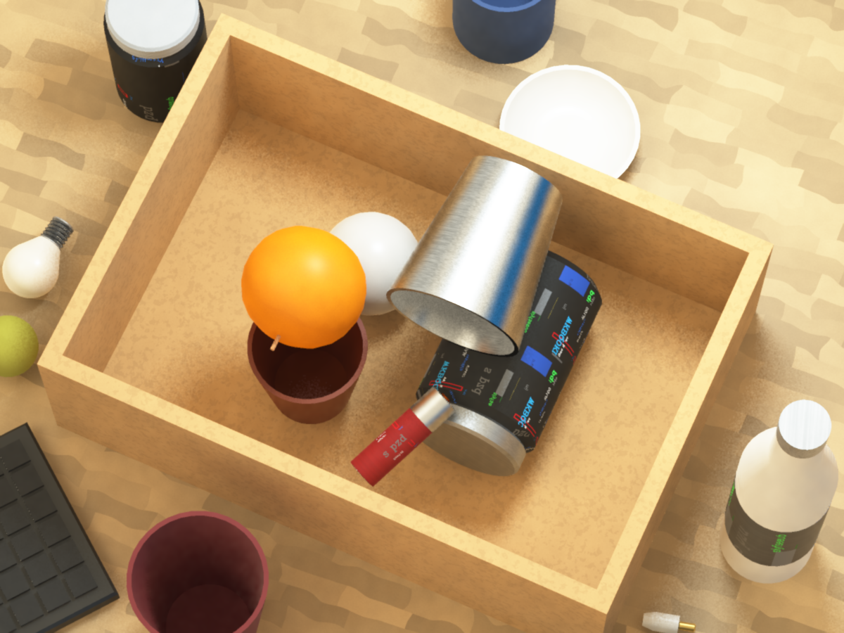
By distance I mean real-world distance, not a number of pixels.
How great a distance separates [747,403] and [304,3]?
1.335 feet

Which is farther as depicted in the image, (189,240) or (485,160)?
(189,240)

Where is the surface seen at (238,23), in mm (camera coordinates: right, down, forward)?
(-117, -186, 2123)

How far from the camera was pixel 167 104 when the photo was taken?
86.48 inches

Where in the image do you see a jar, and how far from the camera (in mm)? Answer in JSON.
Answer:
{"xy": [152, 50], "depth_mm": 2124}

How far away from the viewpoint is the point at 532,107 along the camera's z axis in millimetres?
2224

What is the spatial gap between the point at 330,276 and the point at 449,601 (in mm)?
233

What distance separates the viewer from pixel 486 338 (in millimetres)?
2082

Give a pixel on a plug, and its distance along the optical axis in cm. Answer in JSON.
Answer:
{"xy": [666, 623], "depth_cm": 210.0}

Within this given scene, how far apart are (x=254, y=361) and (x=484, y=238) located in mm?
176

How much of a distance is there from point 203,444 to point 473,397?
171 mm

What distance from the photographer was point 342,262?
6.694 ft

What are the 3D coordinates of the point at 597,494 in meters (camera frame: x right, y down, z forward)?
(0.112, 0.114, 2.138)

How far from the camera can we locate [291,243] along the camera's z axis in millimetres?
2039

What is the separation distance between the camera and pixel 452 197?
6.732 ft

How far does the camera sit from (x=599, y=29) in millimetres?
2254

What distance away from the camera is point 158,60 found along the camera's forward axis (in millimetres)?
2138
